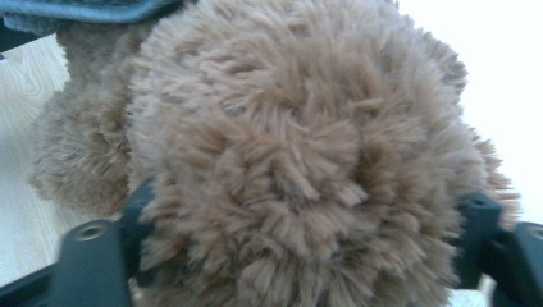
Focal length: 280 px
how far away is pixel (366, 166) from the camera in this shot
Approximately 6.7 centimeters.

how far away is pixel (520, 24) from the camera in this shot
Approximately 27.4 centimeters.

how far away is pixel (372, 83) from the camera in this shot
Approximately 6.7 centimeters.

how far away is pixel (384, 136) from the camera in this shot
Approximately 6.6 centimeters.

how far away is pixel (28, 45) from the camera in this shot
Approximately 40.4 centimeters.

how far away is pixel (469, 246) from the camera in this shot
Approximately 6.8 centimeters.

